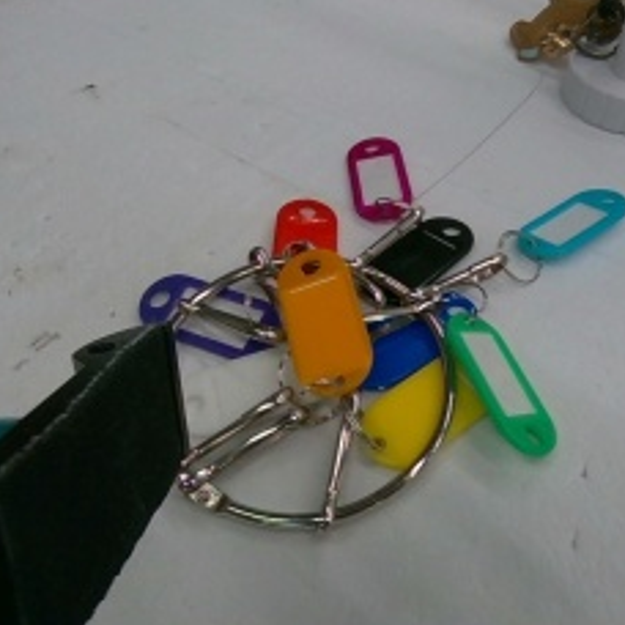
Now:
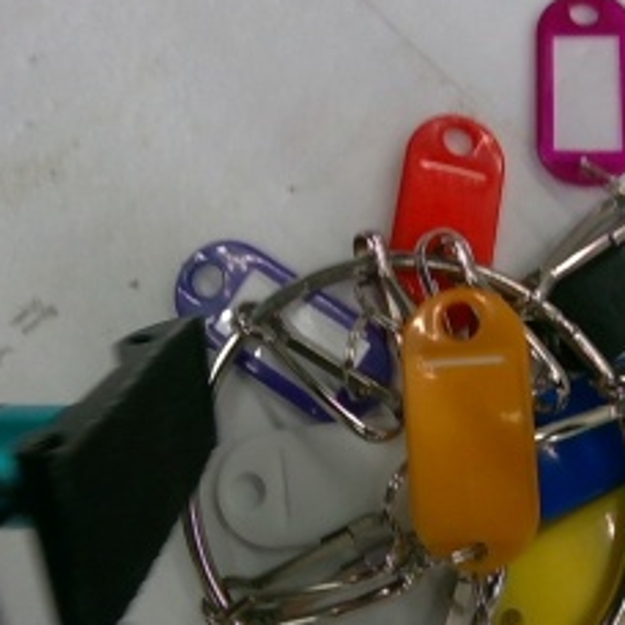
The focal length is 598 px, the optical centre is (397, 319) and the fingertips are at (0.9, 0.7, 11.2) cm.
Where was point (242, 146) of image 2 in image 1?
[178, 236]
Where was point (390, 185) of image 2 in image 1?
[269, 238]
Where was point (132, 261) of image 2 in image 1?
[111, 302]
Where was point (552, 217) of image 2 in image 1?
[368, 238]
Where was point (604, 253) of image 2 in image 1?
[399, 241]
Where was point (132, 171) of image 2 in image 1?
[110, 259]
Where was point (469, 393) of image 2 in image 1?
[319, 298]
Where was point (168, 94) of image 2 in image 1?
[131, 221]
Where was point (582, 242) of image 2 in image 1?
[384, 238]
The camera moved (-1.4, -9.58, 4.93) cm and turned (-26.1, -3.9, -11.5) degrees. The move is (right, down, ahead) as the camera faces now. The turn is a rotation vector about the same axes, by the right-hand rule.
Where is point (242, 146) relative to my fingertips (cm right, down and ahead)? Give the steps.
In image 1: (178, 236)
Lens distortion: small
Corrected for the turn = (178, 236) rotated by (26.1, 3.9, 11.5) degrees = (238, -127)
Shift in y = -127 - 146 = -273 px
Pixels from centre = -127 - 319 = -446 px
Depth = (focal length * move down - pixels from centre * move ahead) / shift = (598 * (-9.58) - (-446) * 4.93) / (-273) = (-5728.84 - (-2198.78)) / (-273) = -3530.06 / (-273) = 12.9 cm
Right of the camera = (x - centre x) * depth / focal length = (242 - 397) * 12.9 / 598 = -3.3 cm
Down from the camera = (y - centre y) * depth / focal length = (146 - 319) * 12.9 / 598 = -3.7 cm
Offset = (right, down, depth) - fingertips = (-3.3, -3.7, 12.9) - (0.9, 0.7, 11.2) = (-4.2, -4.4, 1.7) cm
Between the fingers? no
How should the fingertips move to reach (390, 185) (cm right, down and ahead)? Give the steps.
In image 1: (269, 238)
Lens distortion: small
Corrected for the turn = (269, 238) rotated by (26.1, 3.9, 11.5) degrees = (343, -103)
Shift in y = -103 - 185 = -288 px
Pixels from centre = -103 - 319 = -422 px
Depth = (focal length * move down - pixels from centre * move ahead) / shift = (598 * (-9.58) - (-422) * 4.93) / (-288) = (-5728.84 - (-2080.46)) / (-288) = -3648.38 / (-288) = 12.7 cm
Right of the camera = (x - centre x) * depth / focal length = (390 - 397) * 12.7 / 598 = -0.1 cm
Down from the camera = (y - centre y) * depth / focal length = (185 - 319) * 12.7 / 598 = -2.8 cm
Offset = (right, down, depth) - fingertips = (-0.1, -2.8, 12.7) - (0.9, 0.7, 11.2) = (-1.0, -3.5, 1.5) cm
Between the fingers? no
